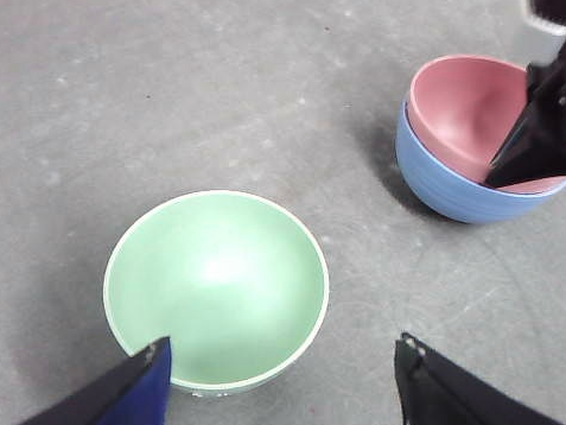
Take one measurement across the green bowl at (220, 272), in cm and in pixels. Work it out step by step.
Actual size ≈ 15.0 cm
Edges: (128, 229), (307, 348)
Size in pixels = √((307 − 128)² + (348 − 229)²) = 215 px
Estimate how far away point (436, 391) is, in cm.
10.5
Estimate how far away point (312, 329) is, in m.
0.340
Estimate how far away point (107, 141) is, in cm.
51.7
